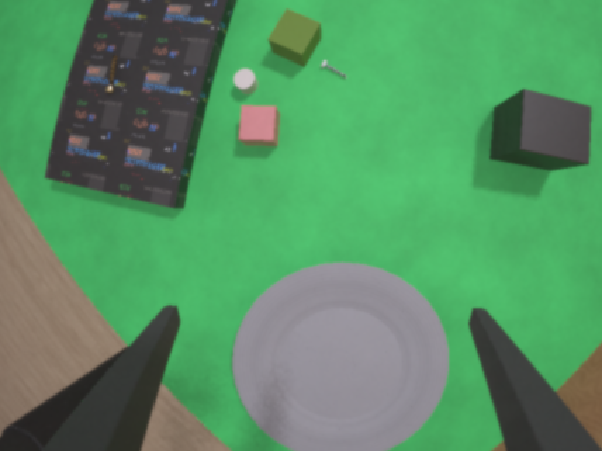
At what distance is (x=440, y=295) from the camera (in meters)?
0.37

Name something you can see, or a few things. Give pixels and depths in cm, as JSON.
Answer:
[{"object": "box", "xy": [540, 131], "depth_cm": 29.3}, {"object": "cube", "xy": [259, 125], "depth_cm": 35.0}, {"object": "cap", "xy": [246, 82], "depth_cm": 36.0}, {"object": "bolt", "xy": [111, 75], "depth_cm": 35.8}, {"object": "plate", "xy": [341, 361], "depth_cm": 37.9}, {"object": "book", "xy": [148, 86], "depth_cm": 36.1}]

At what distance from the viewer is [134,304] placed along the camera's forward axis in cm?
39.7

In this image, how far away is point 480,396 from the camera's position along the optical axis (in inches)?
14.73

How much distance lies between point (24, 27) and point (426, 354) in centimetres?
59.0

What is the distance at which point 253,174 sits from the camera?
38.3 centimetres

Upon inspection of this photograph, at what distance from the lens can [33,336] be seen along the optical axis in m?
1.22

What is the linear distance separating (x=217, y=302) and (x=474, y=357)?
25.7cm

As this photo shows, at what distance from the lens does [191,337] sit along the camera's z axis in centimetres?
39.4

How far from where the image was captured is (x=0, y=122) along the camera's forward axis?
0.41 meters

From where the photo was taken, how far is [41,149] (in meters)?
0.40

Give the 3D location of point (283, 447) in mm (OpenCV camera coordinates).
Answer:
(-21, 230, 392)

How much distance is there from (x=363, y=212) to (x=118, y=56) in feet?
0.93

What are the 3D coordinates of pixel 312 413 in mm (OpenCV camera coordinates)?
(10, 186, 383)
